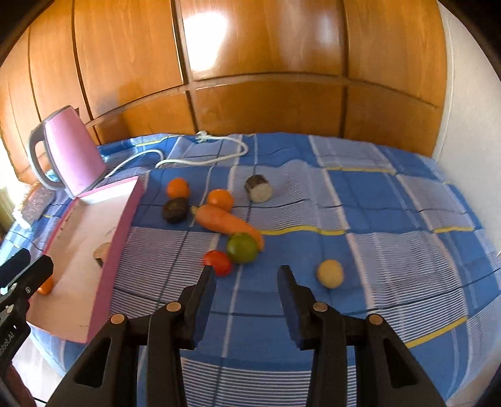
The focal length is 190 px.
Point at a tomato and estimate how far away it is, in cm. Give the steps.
Position in the image: (218, 262)
Edge pixels: (206, 253), (230, 271)
Size in the image = sqrt((230 - 206)**2 + (271 - 253)**2) = 30 px
Actual size ~ 3.1 cm
Depth = focal length * actual size / size in the image = 190 * 3.1 / 30 = 19.6 cm
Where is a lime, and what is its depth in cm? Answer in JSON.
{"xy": [243, 247], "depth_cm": 19.3}
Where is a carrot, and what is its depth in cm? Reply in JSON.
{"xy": [227, 223], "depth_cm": 22.5}
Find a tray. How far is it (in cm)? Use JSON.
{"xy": [116, 244], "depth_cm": 20.9}
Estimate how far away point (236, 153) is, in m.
0.389
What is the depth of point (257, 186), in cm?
25.9
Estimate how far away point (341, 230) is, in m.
0.221
